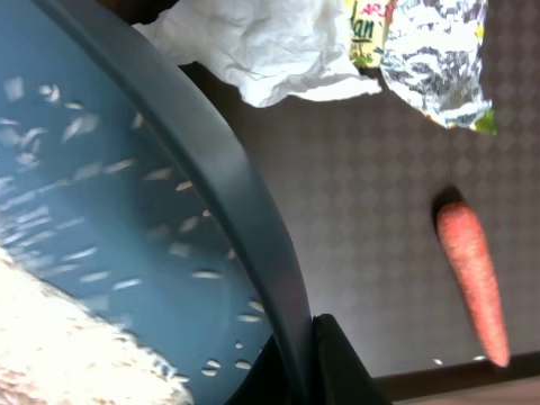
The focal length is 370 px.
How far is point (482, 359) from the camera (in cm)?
28.7
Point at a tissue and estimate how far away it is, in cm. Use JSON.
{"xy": [271, 44], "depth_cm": 20.7}
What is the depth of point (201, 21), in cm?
20.7
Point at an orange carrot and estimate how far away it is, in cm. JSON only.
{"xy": [461, 234], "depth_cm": 24.3}
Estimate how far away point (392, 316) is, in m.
0.268
